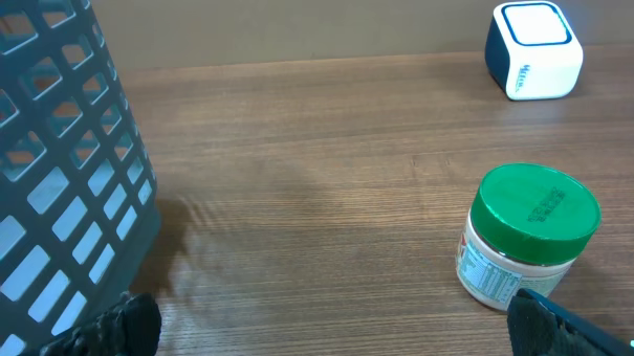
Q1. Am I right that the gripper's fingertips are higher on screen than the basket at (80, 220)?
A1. No.

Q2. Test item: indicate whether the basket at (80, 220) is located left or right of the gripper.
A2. Left.

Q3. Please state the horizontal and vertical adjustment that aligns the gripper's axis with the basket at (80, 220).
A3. 0.156 meters to the left and 0.035 meters down.

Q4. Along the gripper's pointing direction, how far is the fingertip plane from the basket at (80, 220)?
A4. 0.105 meters.

